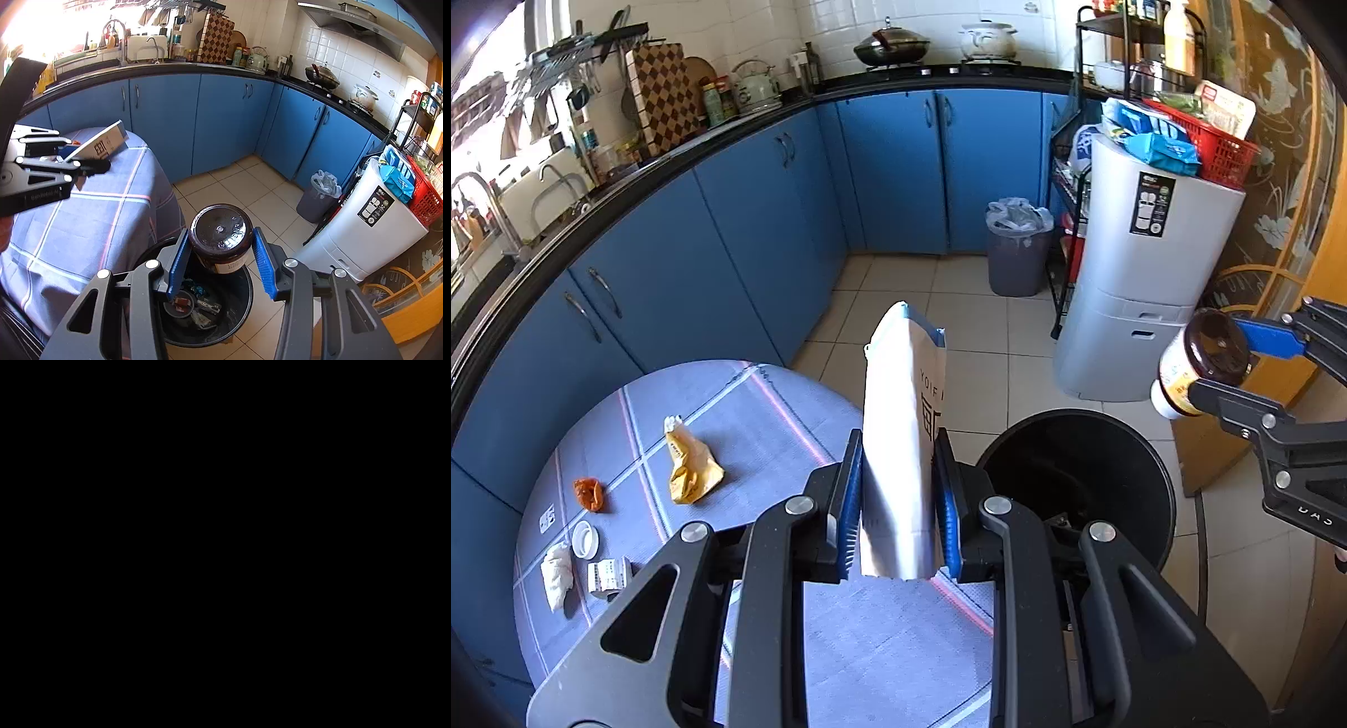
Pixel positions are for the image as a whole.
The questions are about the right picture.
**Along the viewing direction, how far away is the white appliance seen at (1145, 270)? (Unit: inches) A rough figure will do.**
The white appliance seen at (1145, 270) sits about 23 in away.

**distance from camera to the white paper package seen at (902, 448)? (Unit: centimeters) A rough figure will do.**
The depth is 9 cm.

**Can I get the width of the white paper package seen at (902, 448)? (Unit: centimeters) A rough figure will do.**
Roughly 2 cm.

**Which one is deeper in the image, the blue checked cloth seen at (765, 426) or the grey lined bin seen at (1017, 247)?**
The grey lined bin is further away.

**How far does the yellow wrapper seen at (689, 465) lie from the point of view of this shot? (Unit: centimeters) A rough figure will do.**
I'd estimate 25 cm.

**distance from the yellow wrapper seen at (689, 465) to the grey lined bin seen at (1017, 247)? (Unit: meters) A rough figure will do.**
Around 1.11 m, point to point.

